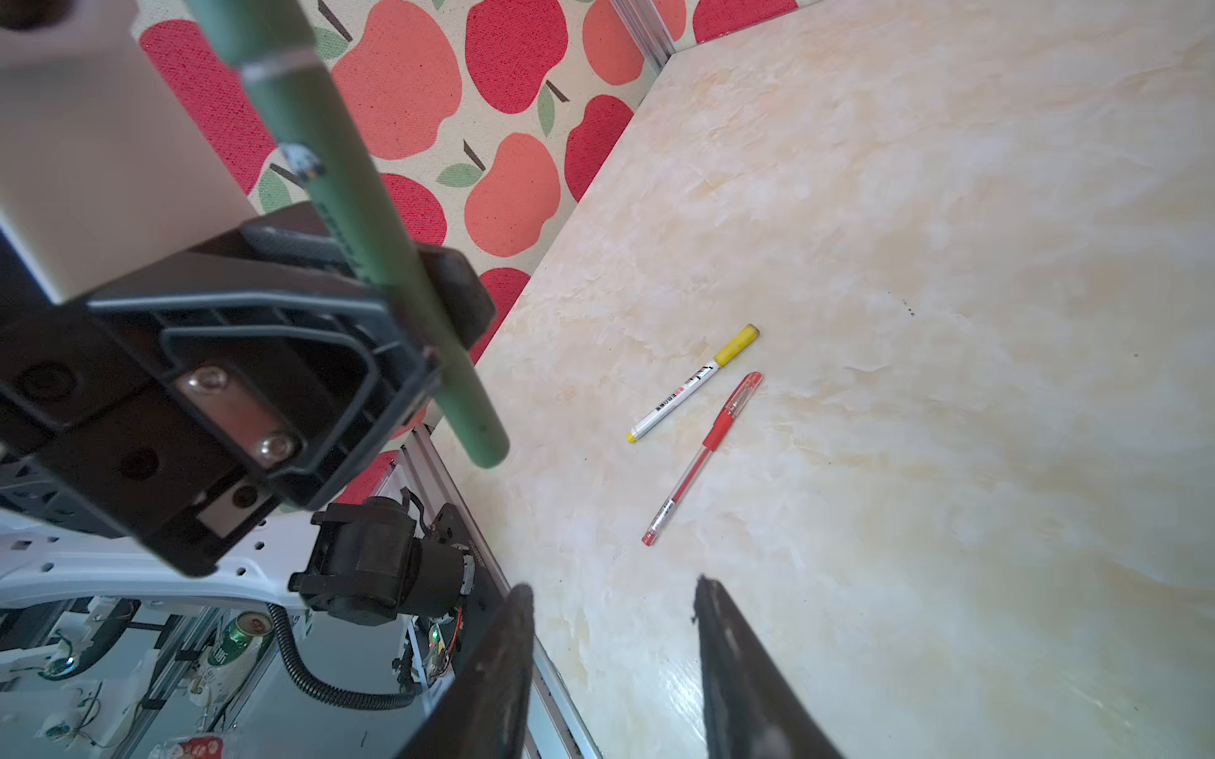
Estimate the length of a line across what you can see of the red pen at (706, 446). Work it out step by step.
Physical span ~ 15.2 cm
Edge pixels: (643, 542), (756, 371)
Apparent span = sqrt((756 - 643)**2 + (542 - 371)**2) = 205 px
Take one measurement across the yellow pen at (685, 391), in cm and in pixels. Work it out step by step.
Physical span ~ 14.3 cm
Edge pixels: (628, 442), (756, 328)
Apparent span = sqrt((756 - 628)**2 + (442 - 328)**2) = 171 px
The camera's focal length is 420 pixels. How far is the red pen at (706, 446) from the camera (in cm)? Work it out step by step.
Depth = focal length * physical span / apparent span = 420 * 15.2 / 205 = 31.1 cm
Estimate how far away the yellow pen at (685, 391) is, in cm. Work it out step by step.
Depth = focal length * physical span / apparent span = 420 * 14.3 / 171 = 35.1 cm
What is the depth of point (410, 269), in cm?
7.9
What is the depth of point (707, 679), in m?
0.089
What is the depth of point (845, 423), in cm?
28.0
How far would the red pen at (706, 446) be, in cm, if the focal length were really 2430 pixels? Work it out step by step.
Depth = focal length * physical span / apparent span = 2430 * 15.2 / 205 = 180.2 cm
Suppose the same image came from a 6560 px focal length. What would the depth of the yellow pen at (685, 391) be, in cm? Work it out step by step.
Depth = focal length * physical span / apparent span = 6560 * 14.3 / 171 = 548.6 cm
